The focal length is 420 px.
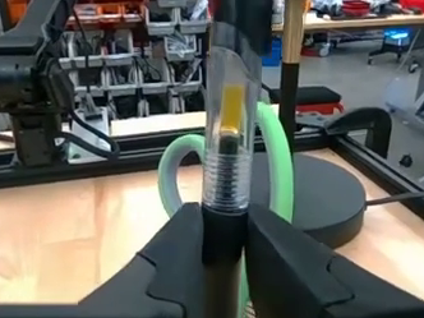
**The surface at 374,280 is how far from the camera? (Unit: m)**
Looks like 0.067 m.

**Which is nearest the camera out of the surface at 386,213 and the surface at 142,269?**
The surface at 142,269, by the look of it.

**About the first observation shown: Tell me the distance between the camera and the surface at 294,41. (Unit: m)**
Roughly 0.345 m from the viewpoint.

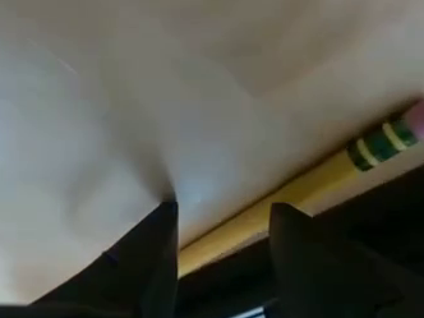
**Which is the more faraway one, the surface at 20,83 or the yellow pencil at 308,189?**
The yellow pencil at 308,189 is further away.

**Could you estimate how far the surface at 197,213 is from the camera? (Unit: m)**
About 0.113 m from the camera.

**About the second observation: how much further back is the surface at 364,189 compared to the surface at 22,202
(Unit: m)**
The gap is 0.038 m.

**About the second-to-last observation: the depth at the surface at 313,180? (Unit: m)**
Close to 0.414 m.

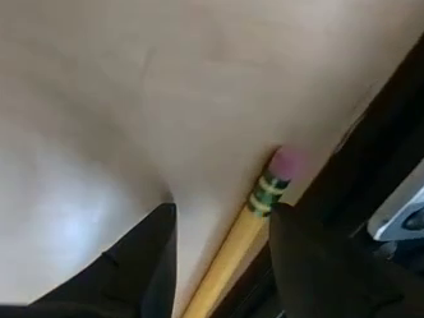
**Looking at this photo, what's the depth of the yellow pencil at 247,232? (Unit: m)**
0.121 m.

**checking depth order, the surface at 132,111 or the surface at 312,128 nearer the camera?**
The surface at 132,111 sits closer.

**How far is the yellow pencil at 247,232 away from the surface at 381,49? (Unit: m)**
Looks like 0.060 m.

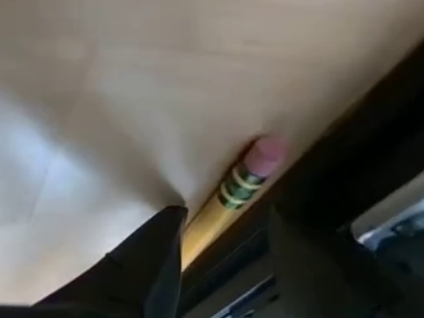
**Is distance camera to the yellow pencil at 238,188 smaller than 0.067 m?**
No

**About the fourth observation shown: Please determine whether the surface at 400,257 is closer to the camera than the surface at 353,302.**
No

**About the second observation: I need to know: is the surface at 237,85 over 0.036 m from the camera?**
Yes

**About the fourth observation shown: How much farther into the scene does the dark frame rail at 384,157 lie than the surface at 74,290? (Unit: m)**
My estimate is 0.042 m.

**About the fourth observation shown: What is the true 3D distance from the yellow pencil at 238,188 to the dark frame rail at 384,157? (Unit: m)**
It comes to 0.036 m.

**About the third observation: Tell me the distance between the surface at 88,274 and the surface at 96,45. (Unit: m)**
Just about 0.038 m.

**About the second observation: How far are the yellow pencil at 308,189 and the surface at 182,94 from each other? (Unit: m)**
About 0.050 m, straight-line.

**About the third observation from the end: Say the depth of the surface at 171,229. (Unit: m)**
About 0.089 m from the camera.

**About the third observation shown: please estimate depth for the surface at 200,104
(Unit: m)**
The depth is 0.086 m.

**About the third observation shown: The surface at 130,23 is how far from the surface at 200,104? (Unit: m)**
~0.023 m

